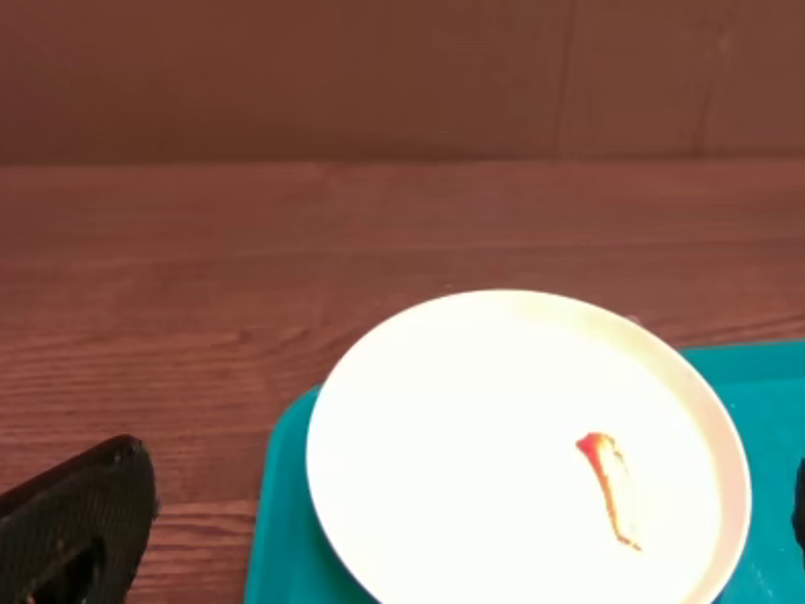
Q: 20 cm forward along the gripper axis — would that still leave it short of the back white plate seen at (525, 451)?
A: nope
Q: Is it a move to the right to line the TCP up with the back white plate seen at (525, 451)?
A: yep
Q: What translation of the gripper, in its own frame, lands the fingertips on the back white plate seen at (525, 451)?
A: 2.3 cm to the right, 15.1 cm down, 16.0 cm forward
